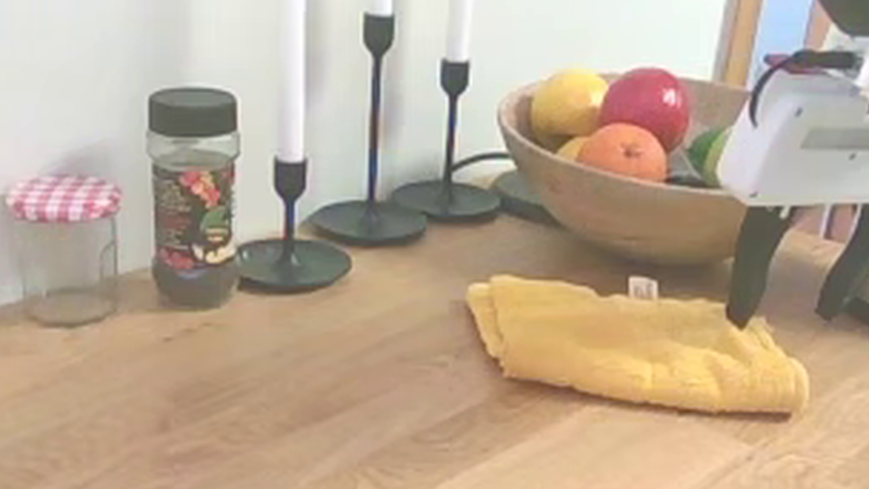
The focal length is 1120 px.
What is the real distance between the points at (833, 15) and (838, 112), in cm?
12.0
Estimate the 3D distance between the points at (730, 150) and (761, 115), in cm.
3.0
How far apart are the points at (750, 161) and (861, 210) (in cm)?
14.5
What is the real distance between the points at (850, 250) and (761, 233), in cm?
9.5
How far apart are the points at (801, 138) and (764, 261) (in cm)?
9.1
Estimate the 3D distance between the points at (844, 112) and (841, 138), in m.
0.021
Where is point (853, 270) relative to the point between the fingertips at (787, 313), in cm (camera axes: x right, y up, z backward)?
4.2, 3.0, 1.0
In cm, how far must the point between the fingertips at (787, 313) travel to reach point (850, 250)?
6.1
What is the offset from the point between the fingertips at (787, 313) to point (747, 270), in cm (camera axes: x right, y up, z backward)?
-4.2, 2.9, 3.7
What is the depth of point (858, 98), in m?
0.682
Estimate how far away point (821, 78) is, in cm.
67.9
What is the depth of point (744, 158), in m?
0.687
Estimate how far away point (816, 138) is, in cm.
68.8
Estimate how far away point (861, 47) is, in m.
0.670
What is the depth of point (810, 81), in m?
0.676
